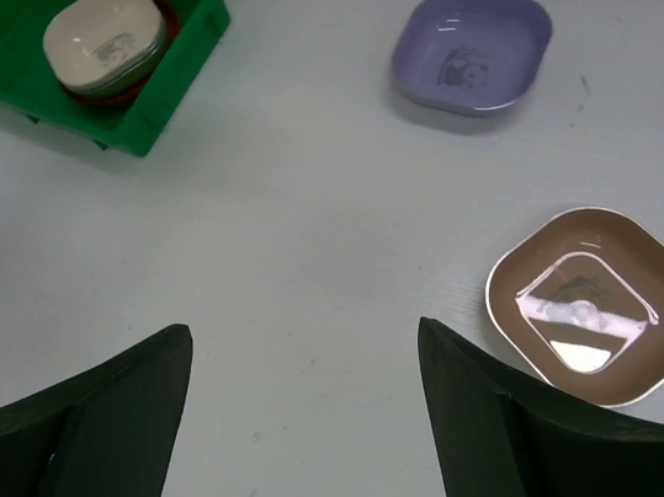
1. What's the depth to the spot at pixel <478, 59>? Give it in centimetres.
Estimated at 52.1 centimetres.
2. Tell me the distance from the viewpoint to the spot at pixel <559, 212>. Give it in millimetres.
445 millimetres.
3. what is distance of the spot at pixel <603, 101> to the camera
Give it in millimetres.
Maybe 477 millimetres.
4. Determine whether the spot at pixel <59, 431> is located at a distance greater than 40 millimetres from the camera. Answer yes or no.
Yes
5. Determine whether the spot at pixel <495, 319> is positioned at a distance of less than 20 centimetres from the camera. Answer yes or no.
No
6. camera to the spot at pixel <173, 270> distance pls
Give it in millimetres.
The depth is 503 millimetres.
